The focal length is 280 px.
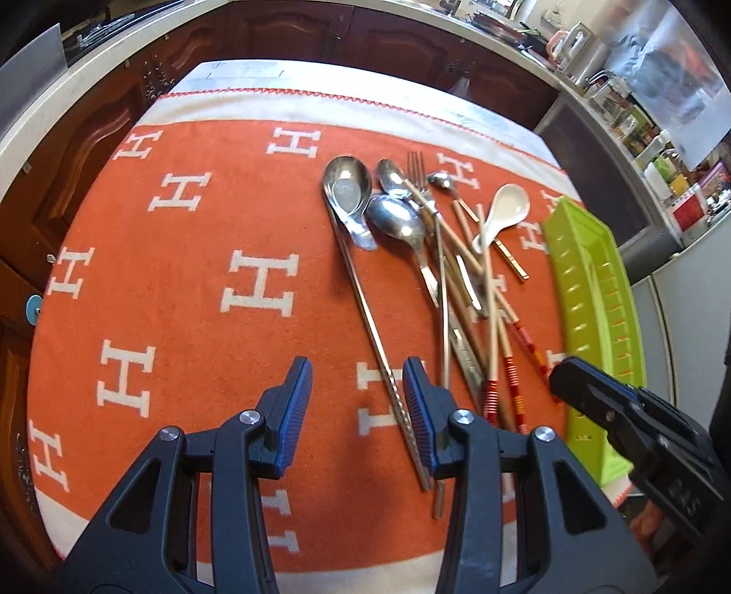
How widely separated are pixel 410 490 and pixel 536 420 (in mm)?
120

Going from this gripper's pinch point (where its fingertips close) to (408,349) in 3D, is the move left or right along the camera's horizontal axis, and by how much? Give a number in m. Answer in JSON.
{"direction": "right", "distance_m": 0.034}

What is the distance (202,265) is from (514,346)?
0.24m

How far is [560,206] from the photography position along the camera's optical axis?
0.816ft

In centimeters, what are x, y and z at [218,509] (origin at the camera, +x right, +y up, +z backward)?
(-3.1, -4.9, -4.2)

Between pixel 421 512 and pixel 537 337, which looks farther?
pixel 537 337

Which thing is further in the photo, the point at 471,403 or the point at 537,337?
the point at 537,337

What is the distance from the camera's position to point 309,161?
23.2 centimetres

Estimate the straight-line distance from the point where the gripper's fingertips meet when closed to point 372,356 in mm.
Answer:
45

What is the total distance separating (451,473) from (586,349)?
21.6 centimetres

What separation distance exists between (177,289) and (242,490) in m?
0.15

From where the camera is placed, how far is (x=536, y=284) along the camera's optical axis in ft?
0.78

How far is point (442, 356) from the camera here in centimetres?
17.6

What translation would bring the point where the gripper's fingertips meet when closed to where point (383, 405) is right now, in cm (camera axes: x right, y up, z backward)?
(1.6, -3.7, -3.1)

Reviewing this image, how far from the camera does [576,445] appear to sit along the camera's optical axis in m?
0.16

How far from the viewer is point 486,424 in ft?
0.24

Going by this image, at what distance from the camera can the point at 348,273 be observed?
0.19m

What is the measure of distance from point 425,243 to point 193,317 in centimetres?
17.8

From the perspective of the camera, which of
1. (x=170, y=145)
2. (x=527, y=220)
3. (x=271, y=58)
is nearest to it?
(x=170, y=145)

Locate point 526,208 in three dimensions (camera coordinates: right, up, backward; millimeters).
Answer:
(184, 88, -260)

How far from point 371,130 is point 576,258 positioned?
25.4cm

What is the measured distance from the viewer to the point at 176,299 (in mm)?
157

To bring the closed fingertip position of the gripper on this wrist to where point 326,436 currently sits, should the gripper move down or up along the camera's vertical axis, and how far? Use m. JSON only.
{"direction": "down", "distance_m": 0.051}

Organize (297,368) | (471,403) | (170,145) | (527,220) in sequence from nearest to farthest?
(297,368) < (471,403) < (170,145) < (527,220)

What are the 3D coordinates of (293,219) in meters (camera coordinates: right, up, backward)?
(-0.048, 0.052, -0.202)

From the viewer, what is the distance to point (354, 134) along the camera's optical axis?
10.42 inches

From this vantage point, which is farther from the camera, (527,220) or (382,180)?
(527,220)
